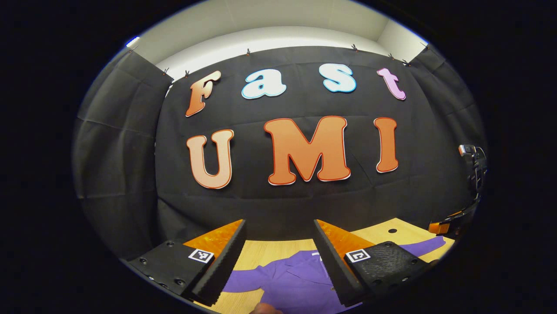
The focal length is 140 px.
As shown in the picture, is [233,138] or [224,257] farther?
[233,138]

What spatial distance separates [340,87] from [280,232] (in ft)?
3.092

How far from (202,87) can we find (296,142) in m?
0.764

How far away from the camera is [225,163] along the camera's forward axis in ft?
2.236

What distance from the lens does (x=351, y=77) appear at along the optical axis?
22.58 inches

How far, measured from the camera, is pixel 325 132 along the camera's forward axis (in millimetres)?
603

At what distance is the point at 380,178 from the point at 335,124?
1.275 feet

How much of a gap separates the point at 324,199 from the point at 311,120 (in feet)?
1.439

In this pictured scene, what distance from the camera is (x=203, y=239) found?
9.1 cm

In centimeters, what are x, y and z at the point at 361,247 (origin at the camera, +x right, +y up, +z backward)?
(6.7, -7.8, -7.5)

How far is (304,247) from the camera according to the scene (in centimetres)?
60.9

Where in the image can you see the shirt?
[296, 279]

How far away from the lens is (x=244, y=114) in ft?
2.218

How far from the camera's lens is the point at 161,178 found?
0.714m

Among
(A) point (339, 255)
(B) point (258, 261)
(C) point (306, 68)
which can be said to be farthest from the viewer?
(C) point (306, 68)

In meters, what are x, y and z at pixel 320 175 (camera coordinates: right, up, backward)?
(0.196, -0.076, -0.619)

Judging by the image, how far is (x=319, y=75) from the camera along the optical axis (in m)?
0.614

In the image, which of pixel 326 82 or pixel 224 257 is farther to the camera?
pixel 326 82
